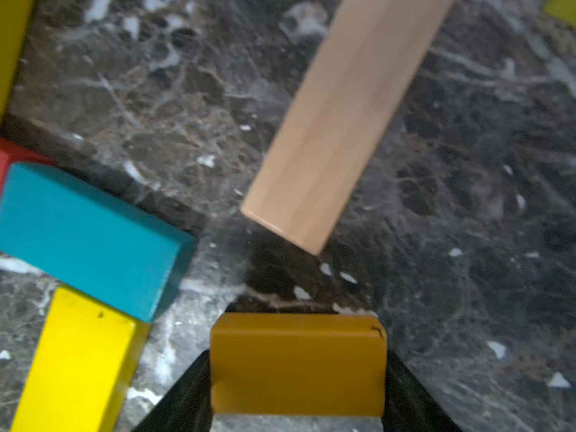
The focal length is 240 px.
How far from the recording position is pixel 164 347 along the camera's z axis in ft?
0.326

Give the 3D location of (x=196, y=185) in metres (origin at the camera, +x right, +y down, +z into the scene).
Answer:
(-0.035, -0.011, 0.094)

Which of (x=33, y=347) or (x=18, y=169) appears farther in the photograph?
(x=33, y=347)

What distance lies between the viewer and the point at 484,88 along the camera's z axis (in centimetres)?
8.7

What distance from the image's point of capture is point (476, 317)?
0.304 ft

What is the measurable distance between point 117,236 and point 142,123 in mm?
41

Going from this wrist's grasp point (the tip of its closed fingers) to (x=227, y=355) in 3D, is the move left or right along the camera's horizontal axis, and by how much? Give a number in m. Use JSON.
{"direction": "left", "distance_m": 0.024}

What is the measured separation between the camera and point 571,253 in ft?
0.293

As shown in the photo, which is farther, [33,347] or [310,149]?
[33,347]

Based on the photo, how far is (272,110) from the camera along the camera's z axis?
9.1cm

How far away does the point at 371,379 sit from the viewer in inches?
3.17

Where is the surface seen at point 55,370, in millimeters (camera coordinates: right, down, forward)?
(-82, 51, 86)

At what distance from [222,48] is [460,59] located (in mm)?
86

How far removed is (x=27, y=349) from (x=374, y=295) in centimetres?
14.4

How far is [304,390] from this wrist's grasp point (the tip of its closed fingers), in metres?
0.013

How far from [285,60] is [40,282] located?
12.6cm

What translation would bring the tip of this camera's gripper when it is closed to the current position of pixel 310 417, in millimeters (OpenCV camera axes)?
(6, 25, 4)

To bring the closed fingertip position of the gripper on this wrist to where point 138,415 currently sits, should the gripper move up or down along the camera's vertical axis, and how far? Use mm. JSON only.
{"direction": "down", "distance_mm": 25}

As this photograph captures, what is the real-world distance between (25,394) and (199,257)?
75 millimetres

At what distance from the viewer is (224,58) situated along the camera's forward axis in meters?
0.091

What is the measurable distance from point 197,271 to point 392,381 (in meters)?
0.078

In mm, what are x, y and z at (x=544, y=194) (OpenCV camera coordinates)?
(96, -7, 88)

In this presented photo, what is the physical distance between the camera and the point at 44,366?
0.284 feet

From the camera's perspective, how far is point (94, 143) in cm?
9.5
